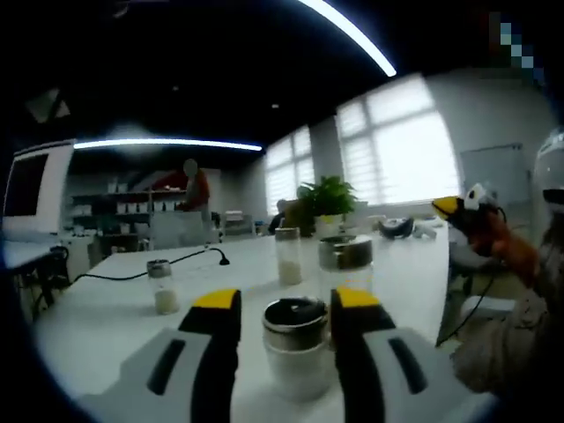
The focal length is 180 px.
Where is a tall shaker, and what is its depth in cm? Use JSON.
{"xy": [287, 257], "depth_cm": 38.3}
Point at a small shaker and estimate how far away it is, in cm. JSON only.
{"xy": [162, 285], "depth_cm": 22.8}
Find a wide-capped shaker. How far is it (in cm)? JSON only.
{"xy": [345, 262], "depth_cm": 14.8}
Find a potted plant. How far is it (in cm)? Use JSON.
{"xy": [327, 197], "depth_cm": 103.3}
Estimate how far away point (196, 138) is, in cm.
334.9
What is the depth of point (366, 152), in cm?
246.9
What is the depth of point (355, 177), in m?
2.647
